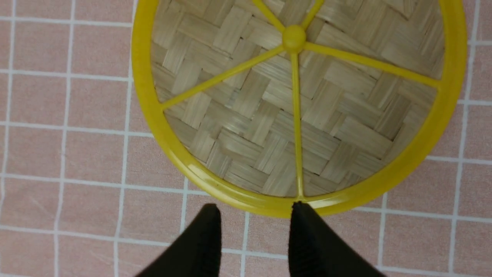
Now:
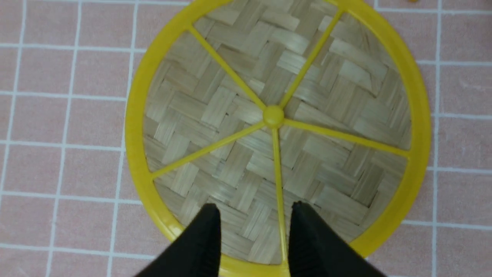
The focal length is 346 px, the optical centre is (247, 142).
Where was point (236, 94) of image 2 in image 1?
[252, 15]
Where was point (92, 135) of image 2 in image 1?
[97, 63]
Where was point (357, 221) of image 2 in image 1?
[378, 155]
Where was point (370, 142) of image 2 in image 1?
[398, 70]
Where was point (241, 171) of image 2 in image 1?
[257, 101]
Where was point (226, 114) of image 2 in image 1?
[240, 37]
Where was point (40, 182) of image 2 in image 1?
[46, 113]
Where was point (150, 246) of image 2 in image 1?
[163, 179]
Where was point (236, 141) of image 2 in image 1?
[251, 68]
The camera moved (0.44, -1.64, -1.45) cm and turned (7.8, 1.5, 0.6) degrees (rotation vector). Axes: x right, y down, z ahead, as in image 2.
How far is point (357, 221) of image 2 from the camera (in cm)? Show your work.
Match in image 1: (378, 155)
Lens distortion: small
With the camera's turn undone = (378, 155) rotated by (-7.8, -1.5, -0.6) degrees = (370, 201)
Disparity in y = 201 - 221 = -20 px
Pixels from centre = 201 - 142 = 59 px
Depth = (focal length · move down - pixels from centre · move ahead) / disparity = (346 · (-1.64) - 59 · (-1.45)) / (-20) = (-567.44 - (-85.55)) / (-20) = -481.89 / (-20) = 24.1 cm
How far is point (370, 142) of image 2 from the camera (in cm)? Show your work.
Match in image 1: (398, 70)
Lens distortion: small
With the camera's turn undone = (398, 70) rotated by (-7.8, -1.5, -0.6) degrees = (384, 117)
Disparity in y = 117 - 142 = -25 px
Pixels from centre = 117 - 142 = -25 px
Depth = (focal length · move down - pixels from centre · move ahead) / disparity = (346 · (-1.64) - (-25) · (-1.45)) / (-25) = (-567.44 - 36.25) / (-25) = -603.69 / (-25) = 24.1 cm
